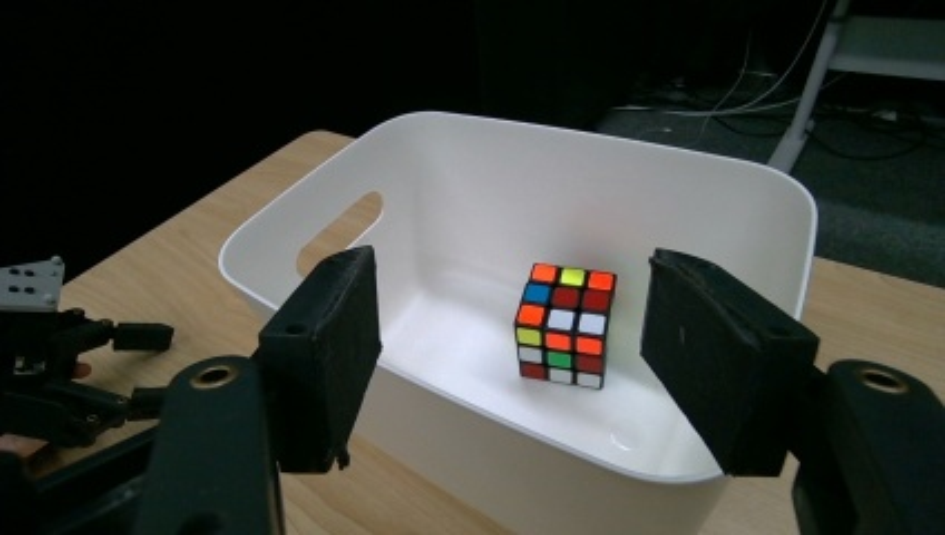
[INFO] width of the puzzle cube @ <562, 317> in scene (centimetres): 5.5
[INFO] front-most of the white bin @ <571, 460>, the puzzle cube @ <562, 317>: white bin
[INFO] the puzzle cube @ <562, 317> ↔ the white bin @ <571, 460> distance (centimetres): 15.1
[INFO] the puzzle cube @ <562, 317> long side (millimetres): 78
